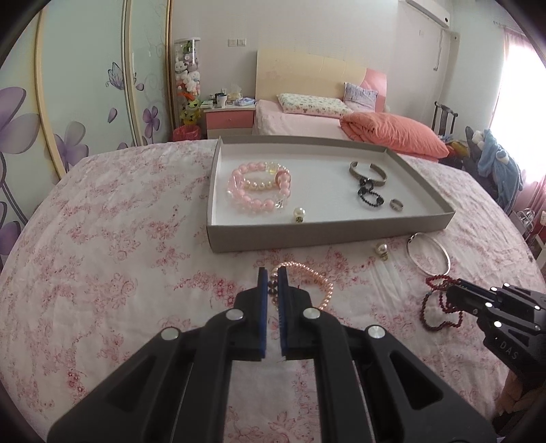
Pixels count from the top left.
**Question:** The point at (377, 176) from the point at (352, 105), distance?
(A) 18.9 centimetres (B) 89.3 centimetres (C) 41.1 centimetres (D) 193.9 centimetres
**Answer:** D

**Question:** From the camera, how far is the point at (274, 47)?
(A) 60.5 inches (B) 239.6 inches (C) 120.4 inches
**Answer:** A

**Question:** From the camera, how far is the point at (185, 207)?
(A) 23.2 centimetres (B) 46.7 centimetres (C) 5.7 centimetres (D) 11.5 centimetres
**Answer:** A

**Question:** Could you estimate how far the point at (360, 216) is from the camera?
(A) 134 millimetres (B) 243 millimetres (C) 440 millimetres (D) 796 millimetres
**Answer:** B

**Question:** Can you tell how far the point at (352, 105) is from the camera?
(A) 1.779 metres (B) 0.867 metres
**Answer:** A

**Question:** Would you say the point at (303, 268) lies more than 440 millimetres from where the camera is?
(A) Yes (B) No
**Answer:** B

